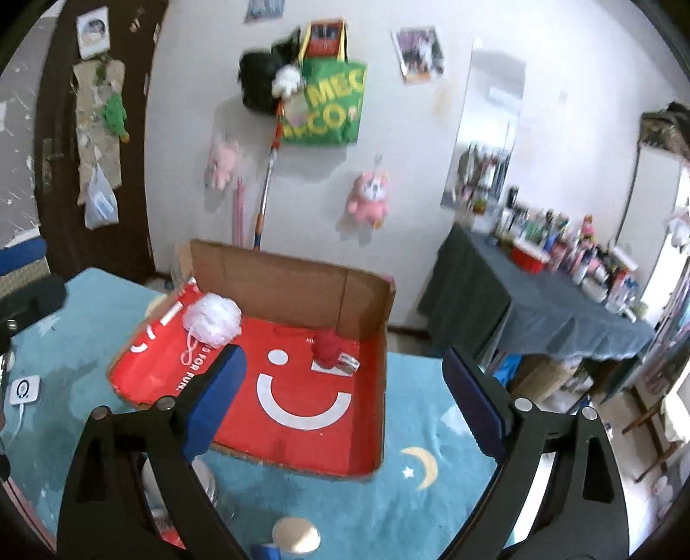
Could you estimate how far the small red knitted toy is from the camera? Roughly 398 millimetres from the viewpoint.
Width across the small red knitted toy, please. About 47 millimetres.
